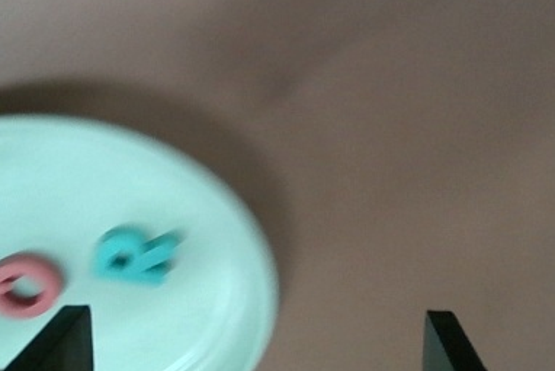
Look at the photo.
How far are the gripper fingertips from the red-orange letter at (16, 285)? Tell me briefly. About 150 mm.
